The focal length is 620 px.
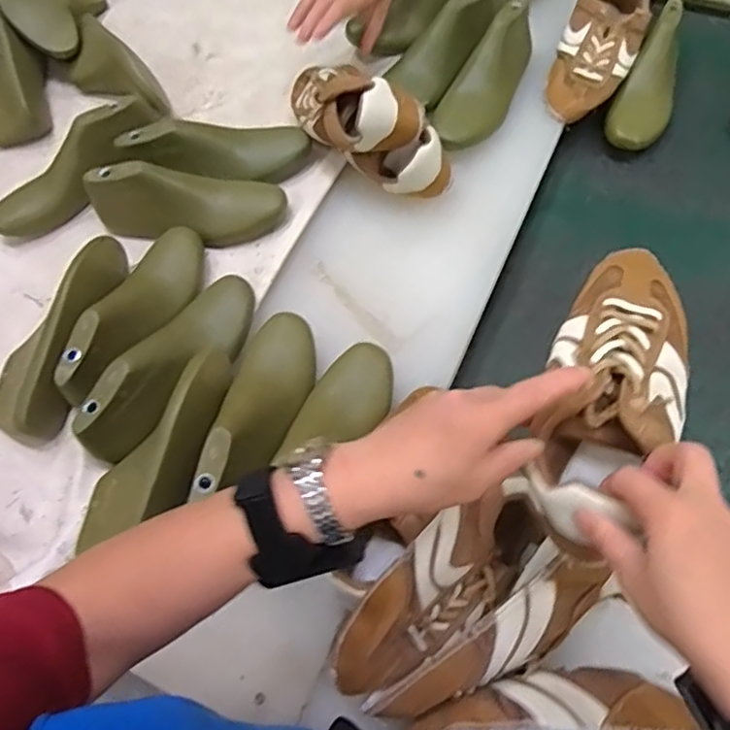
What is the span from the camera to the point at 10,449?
0.64 meters

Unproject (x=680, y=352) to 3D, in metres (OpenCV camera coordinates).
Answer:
(0.215, -0.008, 0.424)

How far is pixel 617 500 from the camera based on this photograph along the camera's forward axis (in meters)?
0.36

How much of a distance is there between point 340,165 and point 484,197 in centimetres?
18.5

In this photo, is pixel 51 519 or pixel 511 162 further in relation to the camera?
pixel 511 162

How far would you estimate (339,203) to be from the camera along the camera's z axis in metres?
0.74

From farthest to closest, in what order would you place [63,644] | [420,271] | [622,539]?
1. [420,271]
2. [622,539]
3. [63,644]

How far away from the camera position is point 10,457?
2.093 feet

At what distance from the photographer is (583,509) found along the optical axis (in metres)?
0.37

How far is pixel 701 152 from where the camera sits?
0.80 meters

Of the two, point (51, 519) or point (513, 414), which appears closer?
point (513, 414)

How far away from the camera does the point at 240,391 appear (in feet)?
1.94

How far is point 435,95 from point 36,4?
0.56 metres

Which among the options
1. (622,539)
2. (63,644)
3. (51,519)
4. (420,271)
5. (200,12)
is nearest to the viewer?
(63,644)

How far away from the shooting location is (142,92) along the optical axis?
2.526ft

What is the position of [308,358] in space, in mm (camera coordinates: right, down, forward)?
(-58, -6, 633)

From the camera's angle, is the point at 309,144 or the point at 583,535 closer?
the point at 583,535

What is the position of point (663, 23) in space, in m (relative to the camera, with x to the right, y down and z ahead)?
(0.387, -0.442, 0.806)

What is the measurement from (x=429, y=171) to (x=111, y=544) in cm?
51.2

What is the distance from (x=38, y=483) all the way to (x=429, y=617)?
40.6 cm

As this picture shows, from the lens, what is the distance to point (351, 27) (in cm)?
84.7

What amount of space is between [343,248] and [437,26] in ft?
1.06

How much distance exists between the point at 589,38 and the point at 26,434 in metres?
0.82
